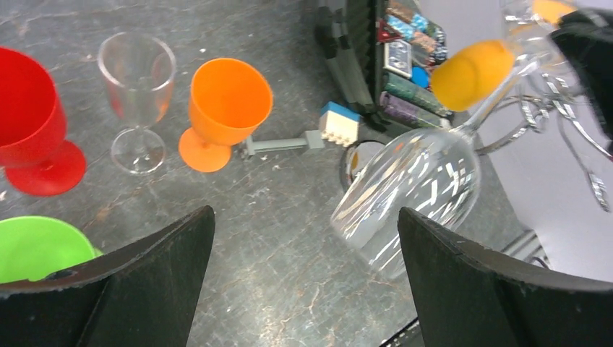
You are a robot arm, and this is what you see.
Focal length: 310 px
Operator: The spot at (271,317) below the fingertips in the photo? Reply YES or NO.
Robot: YES.
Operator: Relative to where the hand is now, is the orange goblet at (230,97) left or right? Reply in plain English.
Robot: Relative to the end effector, the orange goblet at (230,97) falls on the left.
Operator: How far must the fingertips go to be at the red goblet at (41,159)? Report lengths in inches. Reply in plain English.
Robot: Measured from the fingertips, the red goblet at (41,159) is 10.5 inches away.
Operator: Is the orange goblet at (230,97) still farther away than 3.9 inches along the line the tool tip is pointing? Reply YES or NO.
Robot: YES
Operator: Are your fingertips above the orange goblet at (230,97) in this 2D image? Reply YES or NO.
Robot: NO.
